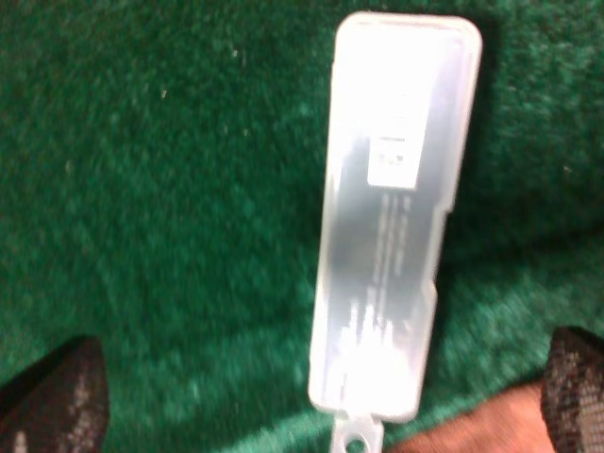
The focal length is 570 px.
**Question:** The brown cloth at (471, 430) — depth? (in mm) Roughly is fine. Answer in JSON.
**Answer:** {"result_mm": 192}

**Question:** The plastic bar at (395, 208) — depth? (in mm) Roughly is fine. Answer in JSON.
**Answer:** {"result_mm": 158}

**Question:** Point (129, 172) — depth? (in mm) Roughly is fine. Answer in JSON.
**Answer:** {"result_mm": 185}

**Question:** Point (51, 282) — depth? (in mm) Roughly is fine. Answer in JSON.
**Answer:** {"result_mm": 205}

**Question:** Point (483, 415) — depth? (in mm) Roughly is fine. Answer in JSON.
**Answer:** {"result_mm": 191}

